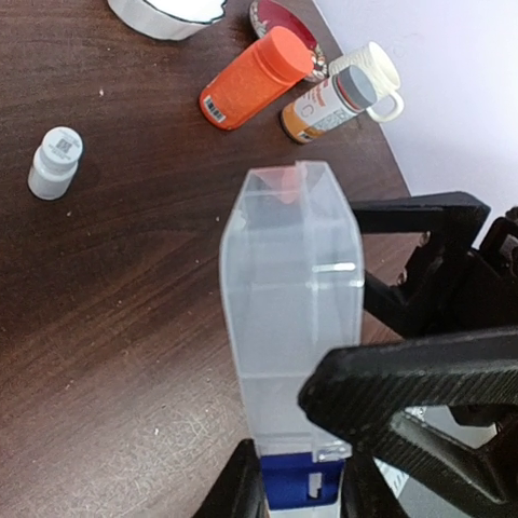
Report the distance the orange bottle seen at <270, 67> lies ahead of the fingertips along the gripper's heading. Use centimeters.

24.9 centimeters.

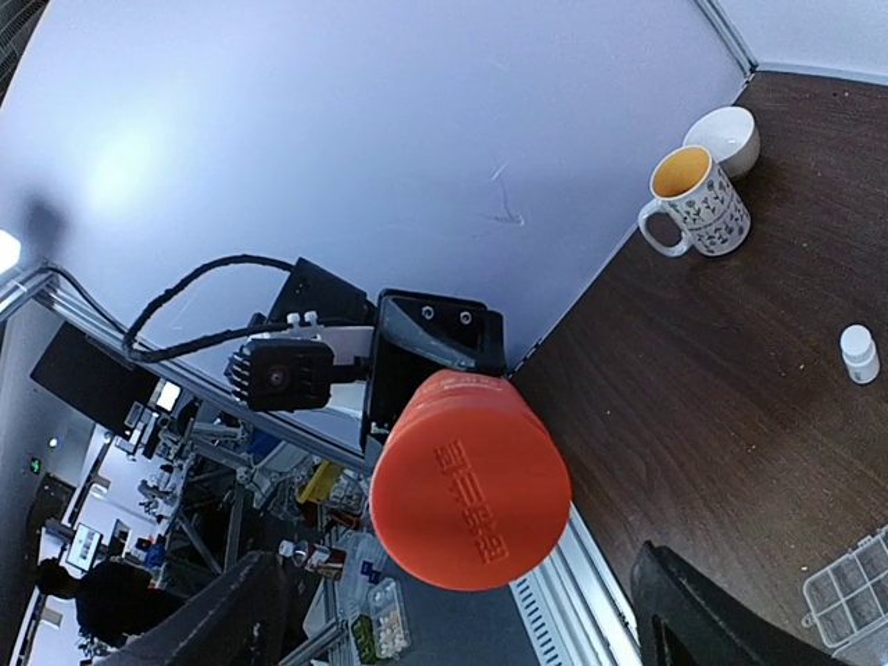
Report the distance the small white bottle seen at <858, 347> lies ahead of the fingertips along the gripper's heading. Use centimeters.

19.6 centimeters.

